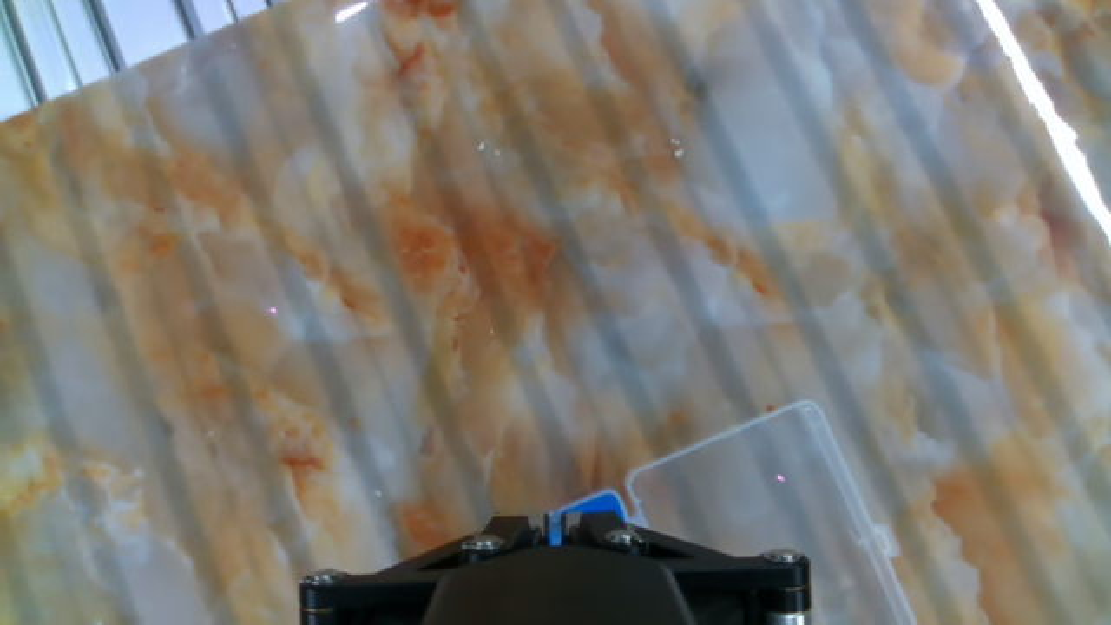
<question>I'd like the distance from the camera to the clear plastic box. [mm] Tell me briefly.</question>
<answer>Approximately 334 mm.</answer>
